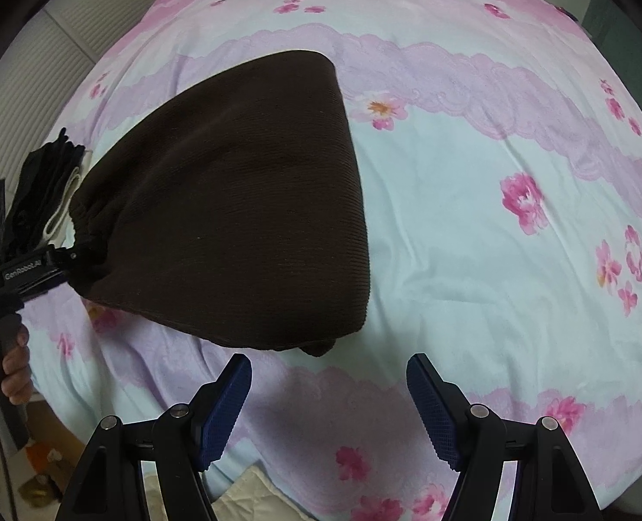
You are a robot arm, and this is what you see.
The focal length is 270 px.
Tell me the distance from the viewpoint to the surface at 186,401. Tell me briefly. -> The depth is 7.9 inches.
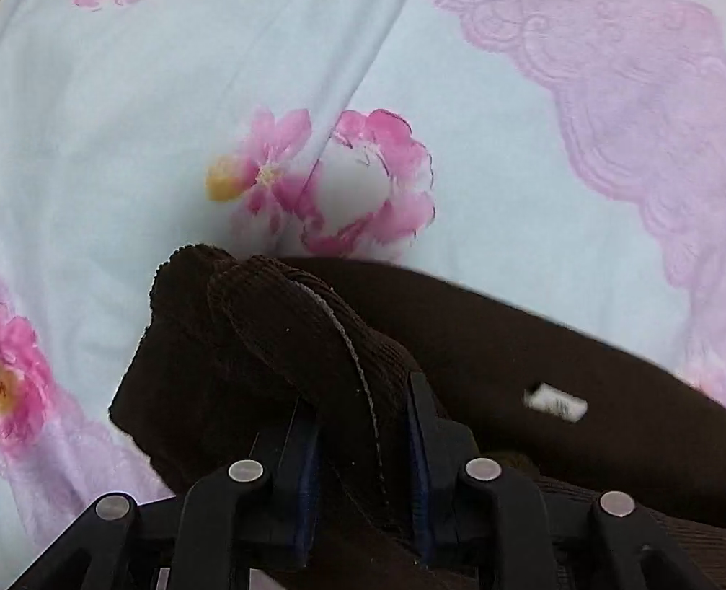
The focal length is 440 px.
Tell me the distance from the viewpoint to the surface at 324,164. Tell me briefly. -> The depth is 7.0 inches.
